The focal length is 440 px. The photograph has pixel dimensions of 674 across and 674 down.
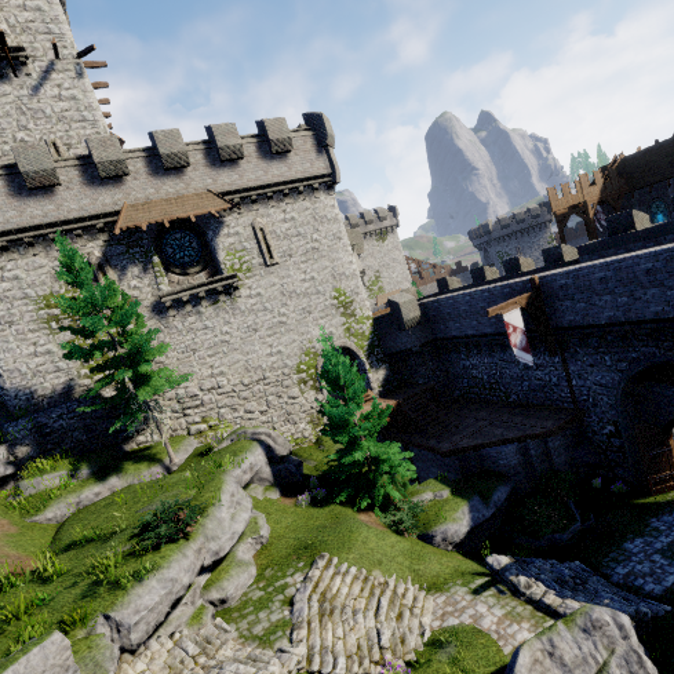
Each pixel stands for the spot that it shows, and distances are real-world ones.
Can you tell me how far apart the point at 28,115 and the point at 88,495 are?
2205 centimetres

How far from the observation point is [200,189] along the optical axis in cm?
2455

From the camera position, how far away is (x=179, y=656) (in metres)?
11.0

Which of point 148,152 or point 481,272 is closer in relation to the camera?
point 148,152

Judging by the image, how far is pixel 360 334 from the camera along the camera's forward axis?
93.4 ft

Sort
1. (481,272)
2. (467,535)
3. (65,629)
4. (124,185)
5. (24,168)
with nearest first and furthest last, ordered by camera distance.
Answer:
(65,629), (467,535), (24,168), (124,185), (481,272)

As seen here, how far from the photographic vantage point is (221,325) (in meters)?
24.9

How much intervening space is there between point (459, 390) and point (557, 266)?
33.1ft

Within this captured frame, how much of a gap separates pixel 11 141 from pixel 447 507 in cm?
3011

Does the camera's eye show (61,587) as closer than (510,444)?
Yes

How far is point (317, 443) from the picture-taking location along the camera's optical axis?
1000 inches

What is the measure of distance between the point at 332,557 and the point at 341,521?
218 centimetres

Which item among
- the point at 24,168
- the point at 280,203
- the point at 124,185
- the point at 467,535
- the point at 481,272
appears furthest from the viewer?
the point at 481,272

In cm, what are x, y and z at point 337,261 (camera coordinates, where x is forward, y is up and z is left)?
(2808, 472, -6)

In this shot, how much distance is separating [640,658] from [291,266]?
2300cm

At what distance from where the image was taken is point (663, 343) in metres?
16.9

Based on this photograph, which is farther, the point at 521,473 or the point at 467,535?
the point at 521,473

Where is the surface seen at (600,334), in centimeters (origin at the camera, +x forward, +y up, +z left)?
(1885, 11, -1164)

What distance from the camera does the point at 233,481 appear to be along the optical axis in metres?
16.8

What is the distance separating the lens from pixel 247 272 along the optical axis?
84.4ft

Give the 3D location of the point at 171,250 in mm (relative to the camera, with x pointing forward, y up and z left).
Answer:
(24936, 4686, 8969)

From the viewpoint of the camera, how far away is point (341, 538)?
1553 centimetres

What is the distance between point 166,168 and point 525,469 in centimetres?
2364
